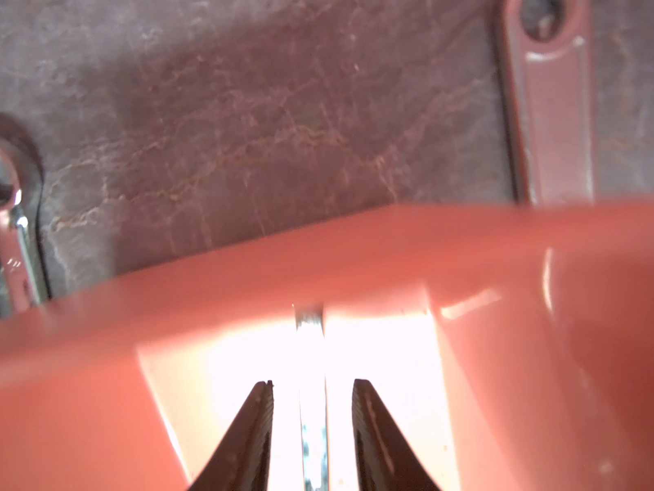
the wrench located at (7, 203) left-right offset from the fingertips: left 13.2 centimetres
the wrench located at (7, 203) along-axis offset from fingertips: 5.0 centimetres
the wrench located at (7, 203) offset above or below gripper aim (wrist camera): up 4.8 centimetres
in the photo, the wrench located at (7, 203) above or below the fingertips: above
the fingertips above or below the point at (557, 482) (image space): above
